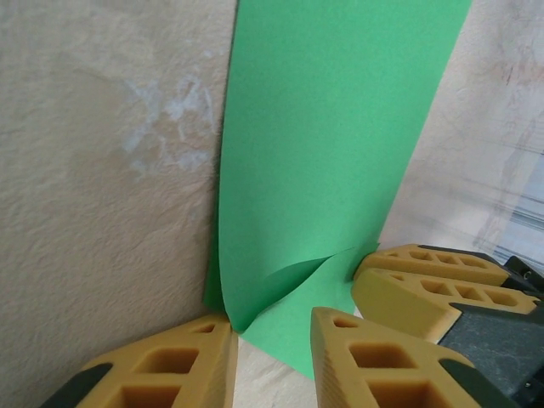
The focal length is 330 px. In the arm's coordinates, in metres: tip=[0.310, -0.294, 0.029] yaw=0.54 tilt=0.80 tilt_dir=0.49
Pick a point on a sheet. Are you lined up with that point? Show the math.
Sheet: pixel (331, 127)
Spot straight below the gripper: (247, 304)
Error right in the image ≈ 0.033 m
Error up in the image ≈ 0.048 m
Image right, in the arm's axes = (cos(yaw), sin(yaw)) = (cos(0.54), sin(0.54)) = (0.858, 0.514)
Image up, in the arm's axes = (-sin(yaw), cos(yaw)) = (-0.514, 0.858)
Move = error right * image right + error up * image up = 0.033 * (0.858, 0.514) + 0.048 * (-0.514, 0.858) = (0.004, 0.058) m
New position = tip + move = (0.310, -0.294) + (0.004, 0.058) = (0.314, -0.236) m
Length of the move = sqrt(0.004^2 + 0.058^2) = 0.058 m
Lined up (within 0.02 m)? 0.058 >= 0.02, so no
